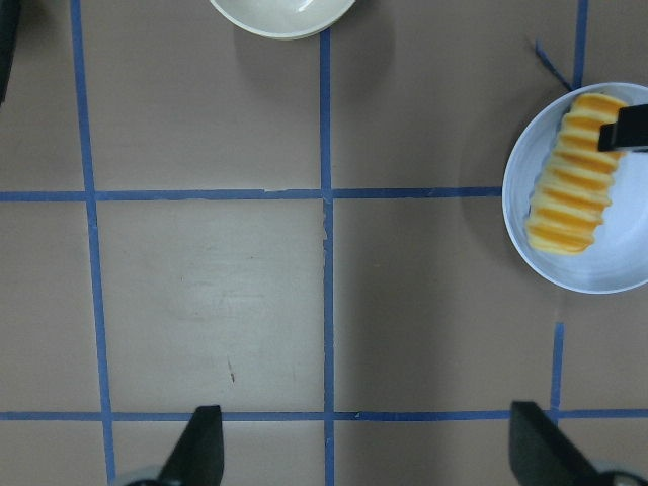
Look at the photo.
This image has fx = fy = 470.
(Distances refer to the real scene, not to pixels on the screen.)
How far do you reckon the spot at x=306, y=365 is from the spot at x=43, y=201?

roughly 31.5 centimeters

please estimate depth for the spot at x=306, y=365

roughly 49.5 centimeters

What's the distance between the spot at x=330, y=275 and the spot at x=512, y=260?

roughly 18.7 centimeters

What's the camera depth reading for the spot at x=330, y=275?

roughly 48.1 centimeters

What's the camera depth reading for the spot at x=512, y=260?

roughly 48.2 centimeters

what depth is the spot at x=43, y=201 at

roughly 47.2 centimeters

